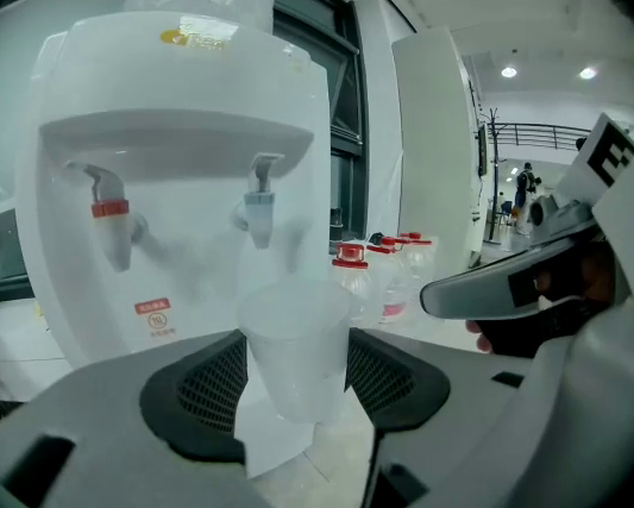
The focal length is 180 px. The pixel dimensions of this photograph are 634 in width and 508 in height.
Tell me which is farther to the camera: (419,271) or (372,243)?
(372,243)

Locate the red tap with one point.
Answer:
(108, 220)

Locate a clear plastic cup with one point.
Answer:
(295, 339)

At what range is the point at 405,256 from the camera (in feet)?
2.608

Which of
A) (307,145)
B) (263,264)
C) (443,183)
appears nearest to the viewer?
(307,145)

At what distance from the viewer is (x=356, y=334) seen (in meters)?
0.083

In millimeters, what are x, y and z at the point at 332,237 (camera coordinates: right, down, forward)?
(82, -88, 947)

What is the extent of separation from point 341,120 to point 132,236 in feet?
4.954

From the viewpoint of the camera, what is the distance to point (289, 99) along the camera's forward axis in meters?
0.138

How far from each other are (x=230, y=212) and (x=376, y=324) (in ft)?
2.432

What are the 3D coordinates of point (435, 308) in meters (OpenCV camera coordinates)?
(0.084, 0.039, 0.115)

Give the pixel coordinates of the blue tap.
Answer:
[261,200]

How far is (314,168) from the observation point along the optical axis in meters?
0.185

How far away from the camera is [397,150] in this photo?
1007mm

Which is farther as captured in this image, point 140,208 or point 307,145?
point 307,145

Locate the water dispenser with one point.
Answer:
(174, 167)

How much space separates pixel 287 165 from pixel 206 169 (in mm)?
81

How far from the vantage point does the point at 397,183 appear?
106.6 cm

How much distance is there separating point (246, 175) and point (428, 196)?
1100 millimetres

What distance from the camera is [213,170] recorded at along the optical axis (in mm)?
137

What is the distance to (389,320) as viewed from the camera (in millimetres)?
762
